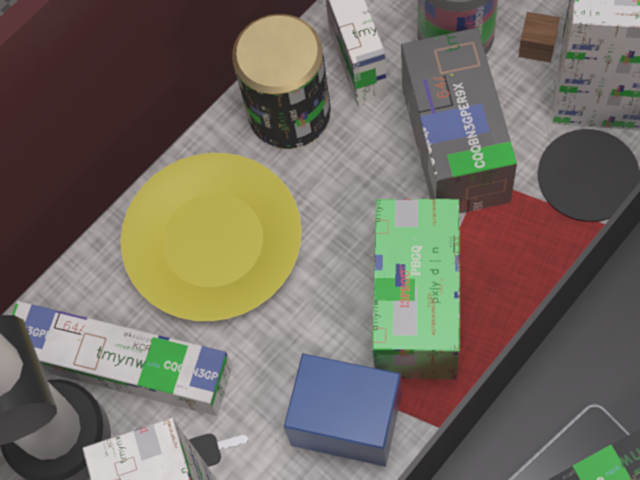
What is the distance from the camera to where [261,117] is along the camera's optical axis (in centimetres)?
108.0

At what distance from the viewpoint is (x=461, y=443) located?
101.7 centimetres

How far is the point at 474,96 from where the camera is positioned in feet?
3.43

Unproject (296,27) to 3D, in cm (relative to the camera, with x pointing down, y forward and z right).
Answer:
(-17.4, 104.8, -1.9)

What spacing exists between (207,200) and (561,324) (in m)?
0.32

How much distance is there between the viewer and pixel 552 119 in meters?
1.12

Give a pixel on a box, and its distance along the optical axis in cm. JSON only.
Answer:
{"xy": [416, 288], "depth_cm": 98.7}

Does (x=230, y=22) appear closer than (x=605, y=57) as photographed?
No

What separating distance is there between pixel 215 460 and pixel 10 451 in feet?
0.53

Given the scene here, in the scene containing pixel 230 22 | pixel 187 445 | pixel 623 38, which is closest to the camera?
pixel 187 445

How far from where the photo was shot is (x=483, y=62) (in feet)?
3.47

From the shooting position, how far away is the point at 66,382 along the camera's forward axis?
3.373ft

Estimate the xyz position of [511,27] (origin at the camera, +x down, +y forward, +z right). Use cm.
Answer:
(-19.2, 116.0, 17.3)

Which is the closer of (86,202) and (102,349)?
(102,349)

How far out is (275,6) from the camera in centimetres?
133.4

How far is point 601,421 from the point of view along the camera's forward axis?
1007 millimetres

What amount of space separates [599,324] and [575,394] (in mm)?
63

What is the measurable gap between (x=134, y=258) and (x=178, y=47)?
24.7cm
